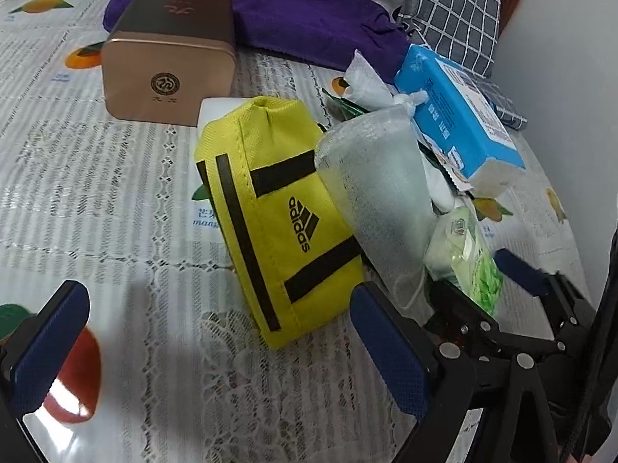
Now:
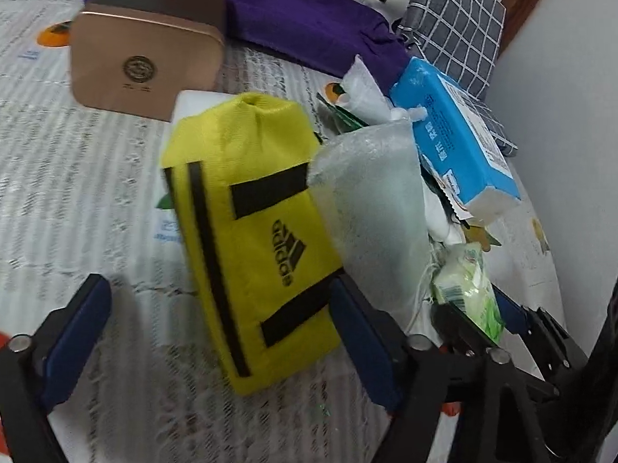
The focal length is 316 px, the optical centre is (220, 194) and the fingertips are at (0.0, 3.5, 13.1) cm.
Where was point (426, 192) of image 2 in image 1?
[427, 167]
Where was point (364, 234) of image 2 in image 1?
[369, 208]
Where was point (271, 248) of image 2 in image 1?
[289, 221]
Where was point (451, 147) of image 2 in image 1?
[453, 126]
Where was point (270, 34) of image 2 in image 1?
[275, 38]
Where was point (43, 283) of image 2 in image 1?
[101, 269]
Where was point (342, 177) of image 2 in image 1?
[345, 159]
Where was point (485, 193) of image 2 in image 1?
[487, 165]
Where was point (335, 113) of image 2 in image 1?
[340, 105]
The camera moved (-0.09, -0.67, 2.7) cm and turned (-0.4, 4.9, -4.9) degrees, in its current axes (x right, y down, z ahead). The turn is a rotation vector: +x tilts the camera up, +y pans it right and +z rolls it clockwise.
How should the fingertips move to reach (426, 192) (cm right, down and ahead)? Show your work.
Match in image 1: (427, 167)
Lens distortion: too large to triangulate
Depth by eye ≈ 16.5 cm
Right of the camera ≈ 12.7 cm
Down from the camera ≈ -0.1 cm
Offset = (right, down, depth) − fingertips = (12.7, -0.1, 16.5) − (0.0, 3.5, 13.1) = (12.7, -3.6, 3.4) cm
Between the fingers? no
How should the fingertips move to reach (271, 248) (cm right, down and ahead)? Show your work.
Match in image 1: (289, 221)
Lens distortion: small
Without the rotation = (289, 221) rotated by (0.4, -4.9, 4.9) degrees = (259, 223)
Shift in y = 223 − 248 = -25 px
Pixels from centre = 223 − 194 = 29 px
Depth = (focal length × move down − pixels from centre × move ahead) / shift = (316 × (-0.67) − 29 × 2.7) / (-25) = (-211.72 − 78.3) / (-25) = -290.02 / (-25) = 11.6 cm
Right of the camera = (x − centre x) × depth / focal length = (271 − 220) × 11.6 / 316 = 1.9 cm
Down from the camera = (y − centre y) × depth / focal length = (248 − 194) × 11.6 / 316 = 2.0 cm
Offset = (right, down, depth) − fingertips = (1.9, 2.0, 11.6) − (0.0, 3.5, 13.1) = (1.9, -1.5, -1.5) cm
Between the fingers? maybe
